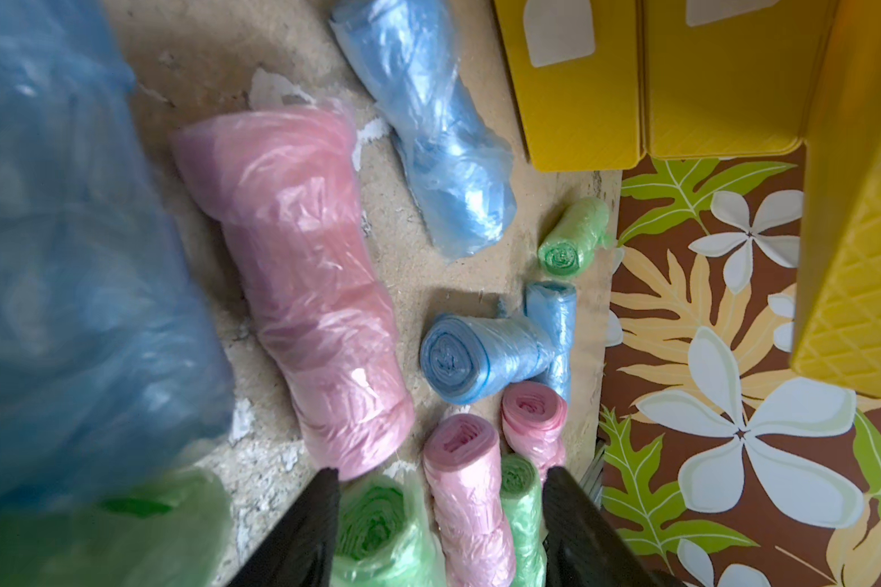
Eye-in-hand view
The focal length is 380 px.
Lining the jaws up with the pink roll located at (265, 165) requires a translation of 41 mm left and 70 mm up.
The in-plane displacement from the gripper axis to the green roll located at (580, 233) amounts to 108 mm right and 21 mm down.
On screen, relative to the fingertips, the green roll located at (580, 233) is higher.
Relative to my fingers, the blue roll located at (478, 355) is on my right.
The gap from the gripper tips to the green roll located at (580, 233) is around 250 mm.
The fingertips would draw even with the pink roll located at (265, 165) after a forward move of 25 mm.
